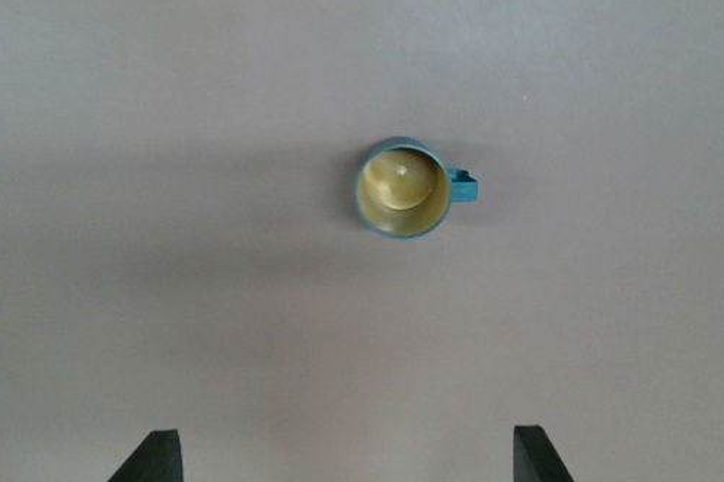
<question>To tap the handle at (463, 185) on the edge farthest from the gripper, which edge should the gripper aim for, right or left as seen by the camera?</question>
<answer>Right.</answer>
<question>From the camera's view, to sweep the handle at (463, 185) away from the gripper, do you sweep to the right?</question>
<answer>Yes.</answer>
